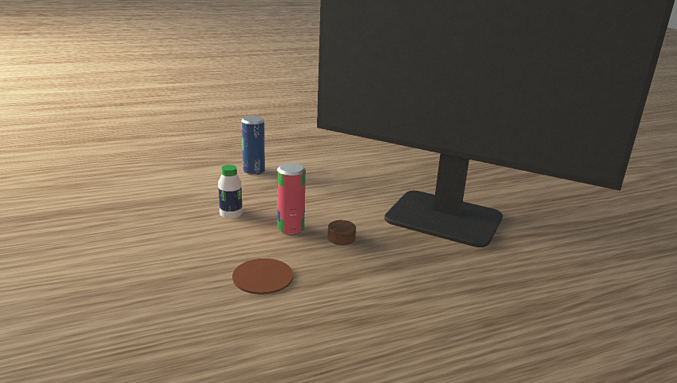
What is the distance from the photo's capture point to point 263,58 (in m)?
2.515

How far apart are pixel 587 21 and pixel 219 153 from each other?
3.012 feet

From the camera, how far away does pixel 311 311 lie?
876 mm

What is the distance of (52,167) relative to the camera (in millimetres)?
1333

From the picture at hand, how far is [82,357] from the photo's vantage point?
30.05 inches

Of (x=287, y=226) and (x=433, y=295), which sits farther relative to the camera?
(x=287, y=226)

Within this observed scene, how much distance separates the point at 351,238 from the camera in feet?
3.493

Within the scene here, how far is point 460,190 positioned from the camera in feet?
3.762

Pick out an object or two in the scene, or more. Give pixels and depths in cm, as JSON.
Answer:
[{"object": "coaster", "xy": [263, 276], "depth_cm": 95.0}, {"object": "monitor", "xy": [490, 91], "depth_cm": 103.5}, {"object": "can", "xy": [290, 198], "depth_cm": 105.0}]

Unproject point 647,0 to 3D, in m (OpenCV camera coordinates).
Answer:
(0.484, -0.299, 0.874)

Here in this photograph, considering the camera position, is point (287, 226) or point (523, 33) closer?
point (523, 33)

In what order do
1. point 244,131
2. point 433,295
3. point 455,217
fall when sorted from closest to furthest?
point 433,295
point 455,217
point 244,131

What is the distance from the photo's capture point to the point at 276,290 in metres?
0.917

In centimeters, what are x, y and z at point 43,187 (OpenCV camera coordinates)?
(-64.9, -0.8, 123.0)

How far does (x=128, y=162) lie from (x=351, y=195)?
56.5 centimetres

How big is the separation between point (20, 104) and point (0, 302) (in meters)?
1.103

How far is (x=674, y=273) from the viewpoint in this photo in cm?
102.5

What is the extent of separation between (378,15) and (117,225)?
2.141 ft
